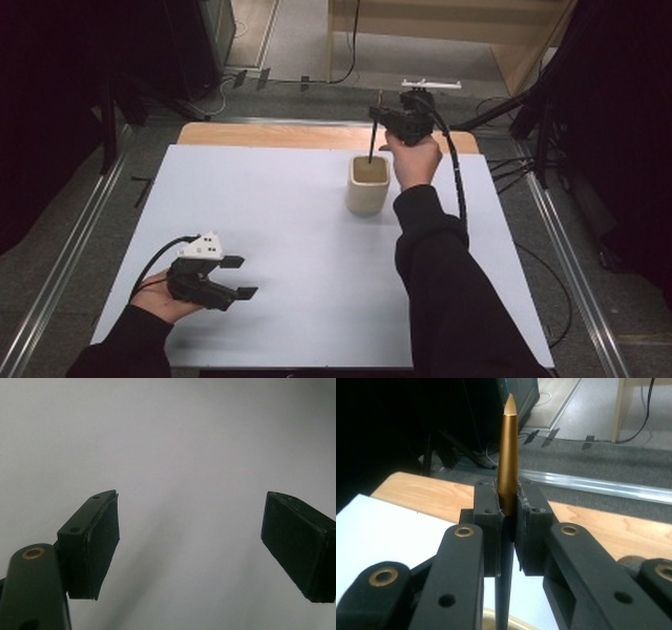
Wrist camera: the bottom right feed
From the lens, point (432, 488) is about 48.6 cm away.
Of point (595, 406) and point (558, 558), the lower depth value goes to point (558, 558).
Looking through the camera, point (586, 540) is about 7.4 cm away.
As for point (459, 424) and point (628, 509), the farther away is point (459, 424).
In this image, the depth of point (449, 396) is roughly 126.5 cm.
